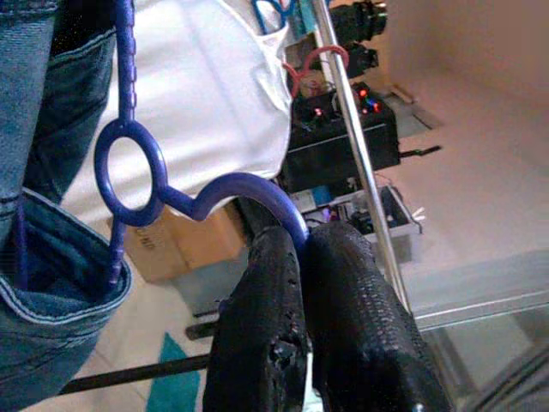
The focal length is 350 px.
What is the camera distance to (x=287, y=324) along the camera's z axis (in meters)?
0.059

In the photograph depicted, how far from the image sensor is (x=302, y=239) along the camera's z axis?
86 millimetres

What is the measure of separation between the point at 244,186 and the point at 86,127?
175 millimetres

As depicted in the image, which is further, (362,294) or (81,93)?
(81,93)

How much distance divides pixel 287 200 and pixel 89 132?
189 millimetres

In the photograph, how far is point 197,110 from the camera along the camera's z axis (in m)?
0.509

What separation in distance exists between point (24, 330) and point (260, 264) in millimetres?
123

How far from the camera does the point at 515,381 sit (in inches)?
42.17

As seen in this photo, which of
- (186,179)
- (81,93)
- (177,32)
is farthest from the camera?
(186,179)

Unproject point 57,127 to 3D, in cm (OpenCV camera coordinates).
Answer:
(-13.3, -4.6, 20.9)

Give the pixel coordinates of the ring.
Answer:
(129, 172)

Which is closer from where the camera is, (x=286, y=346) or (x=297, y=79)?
(x=286, y=346)

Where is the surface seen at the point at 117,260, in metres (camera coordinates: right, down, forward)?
(-0.075, 0.028, 0.164)

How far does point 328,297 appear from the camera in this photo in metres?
0.068

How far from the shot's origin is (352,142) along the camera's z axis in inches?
19.83

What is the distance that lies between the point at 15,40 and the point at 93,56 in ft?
0.182

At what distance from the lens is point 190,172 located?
569mm

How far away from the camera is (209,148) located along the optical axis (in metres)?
0.554
